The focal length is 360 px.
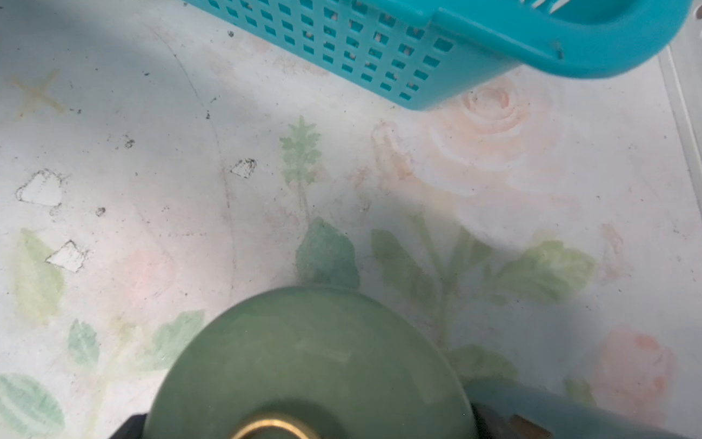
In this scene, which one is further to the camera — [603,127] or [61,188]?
[603,127]

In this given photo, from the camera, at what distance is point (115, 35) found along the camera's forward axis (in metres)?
0.18

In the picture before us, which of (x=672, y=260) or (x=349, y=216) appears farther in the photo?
(x=672, y=260)

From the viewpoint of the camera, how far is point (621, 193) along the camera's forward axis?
0.23m

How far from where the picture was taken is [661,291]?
0.731 feet

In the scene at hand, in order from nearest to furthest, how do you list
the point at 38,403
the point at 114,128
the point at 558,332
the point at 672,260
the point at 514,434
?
the point at 514,434, the point at 38,403, the point at 114,128, the point at 558,332, the point at 672,260

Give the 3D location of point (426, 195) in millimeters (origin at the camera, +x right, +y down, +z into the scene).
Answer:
(39, -12, 204)

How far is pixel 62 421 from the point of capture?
0.482 ft

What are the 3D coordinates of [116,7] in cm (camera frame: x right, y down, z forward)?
(-13.2, -11.1, 18.5)

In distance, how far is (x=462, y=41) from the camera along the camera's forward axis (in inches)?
5.11

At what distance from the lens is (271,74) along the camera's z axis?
0.649 feet

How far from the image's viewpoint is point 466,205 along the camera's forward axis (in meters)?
0.21

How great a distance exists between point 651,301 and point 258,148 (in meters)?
0.22

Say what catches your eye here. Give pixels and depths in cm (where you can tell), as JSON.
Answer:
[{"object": "floral-printed tabletop", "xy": [115, 151], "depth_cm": 17.1}, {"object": "shallow teal-blue perforated plastic basket", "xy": [507, 25], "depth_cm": 10.6}, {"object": "dark green glazed tea canister", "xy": [298, 363]}]

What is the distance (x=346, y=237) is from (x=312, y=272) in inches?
0.98

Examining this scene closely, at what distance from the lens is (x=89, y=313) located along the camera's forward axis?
15.6 centimetres

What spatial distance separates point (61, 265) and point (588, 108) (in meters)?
0.30

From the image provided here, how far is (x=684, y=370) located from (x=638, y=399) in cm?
3.1
